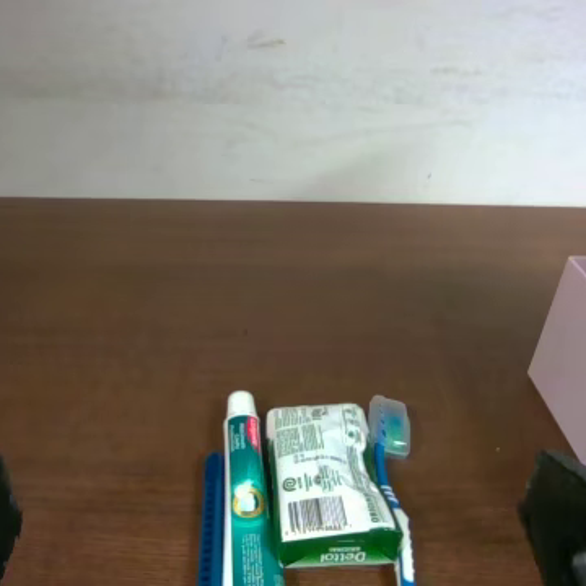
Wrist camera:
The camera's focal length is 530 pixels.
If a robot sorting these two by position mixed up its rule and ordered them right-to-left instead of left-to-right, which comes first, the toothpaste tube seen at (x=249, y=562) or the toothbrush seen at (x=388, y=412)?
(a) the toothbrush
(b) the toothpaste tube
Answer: (a)
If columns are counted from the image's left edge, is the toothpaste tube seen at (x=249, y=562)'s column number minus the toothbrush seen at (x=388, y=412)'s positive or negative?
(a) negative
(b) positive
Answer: (a)
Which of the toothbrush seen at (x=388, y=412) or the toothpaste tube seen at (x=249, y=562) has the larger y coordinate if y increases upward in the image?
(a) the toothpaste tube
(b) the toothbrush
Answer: (b)
